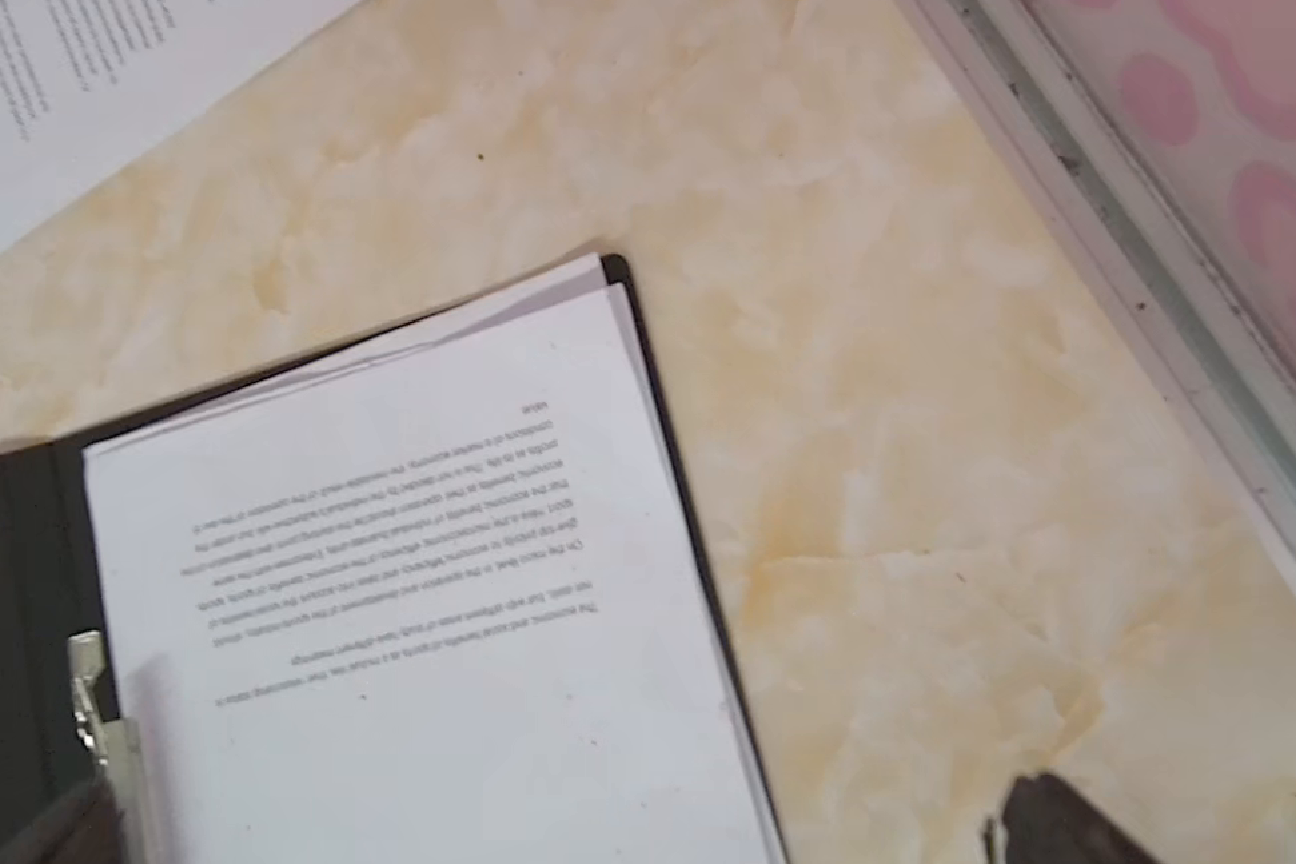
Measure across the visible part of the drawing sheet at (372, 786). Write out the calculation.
Actual span ≈ 20.2 cm
Edges: (170, 845), (729, 684)
Span in the image = √((729 − 170)² + (845 − 684)²) = 582 px
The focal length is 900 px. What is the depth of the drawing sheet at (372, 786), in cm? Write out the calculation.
Depth = focal length × actual span ÷ span in the image = 900 × 20.2 ÷ 582 = 31.2 cm
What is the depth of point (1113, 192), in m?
0.29
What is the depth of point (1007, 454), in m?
0.28
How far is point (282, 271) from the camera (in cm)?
33.7
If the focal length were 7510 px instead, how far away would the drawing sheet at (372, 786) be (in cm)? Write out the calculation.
Depth = focal length × actual span ÷ span in the image = 7510 × 20.2 ÷ 582 = 260.7 cm
